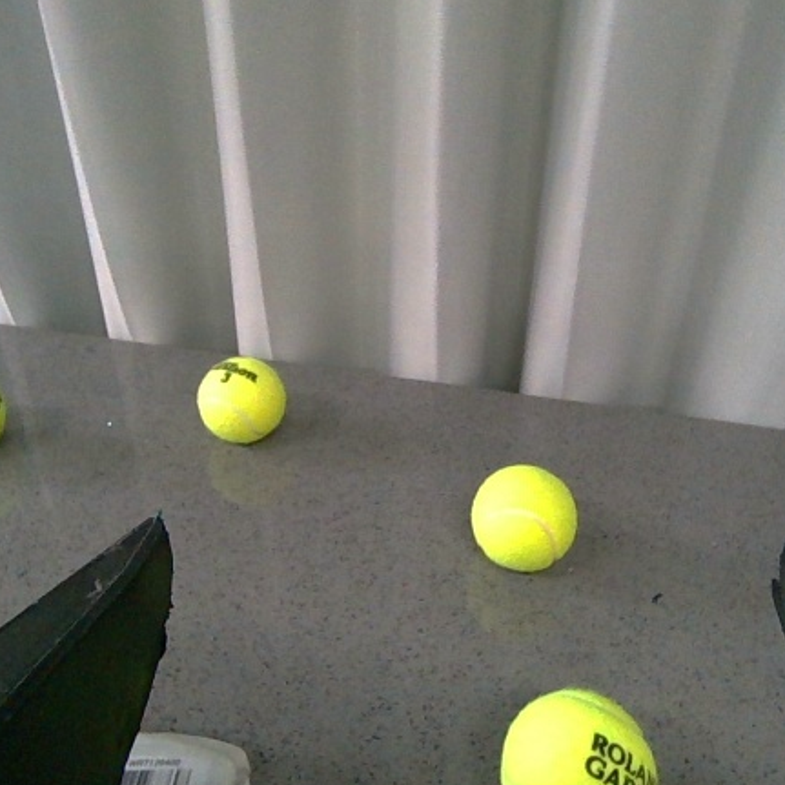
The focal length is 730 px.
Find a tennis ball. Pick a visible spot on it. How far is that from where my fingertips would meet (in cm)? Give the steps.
Where the fingertips would meet: at (460, 543), depth ≈ 10.0 cm
Tennis ball: at (578, 753), depth ≈ 29.8 cm
Ahead = object depth - fingertip depth = 29.8 - 10.0 = 19.8 cm
Right of the fingertips ≈ 6.5 cm
Down from the fingertips ≈ 13.2 cm
Distance = √(ahead² + right² + down²) = √(19.8² + 6.5² + 13.2²) = 24.7 cm
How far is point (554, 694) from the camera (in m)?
0.327
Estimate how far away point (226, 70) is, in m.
0.554
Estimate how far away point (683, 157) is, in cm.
55.2
